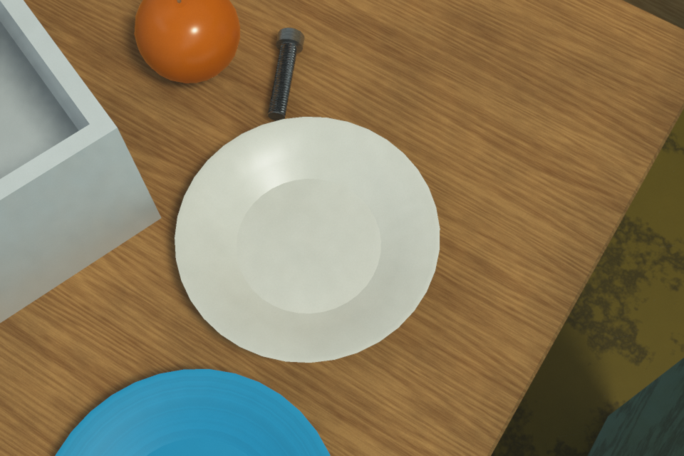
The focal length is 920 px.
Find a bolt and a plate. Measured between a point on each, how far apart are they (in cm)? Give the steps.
Bolt: at (284, 70), depth ~ 61.9 cm
Plate: at (307, 239), depth ~ 58.3 cm
Gap in the image plane ~ 11.4 cm
Depth gap = 61.9 - 58.3 = 3.6 cm
Distance = sqrt(gap in the image plane**2 + depth gap**2) = sqrt(11.4**2 + 3.6**2) = 12.0 cm
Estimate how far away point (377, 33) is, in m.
0.647
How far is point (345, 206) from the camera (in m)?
0.592
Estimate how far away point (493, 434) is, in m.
0.539
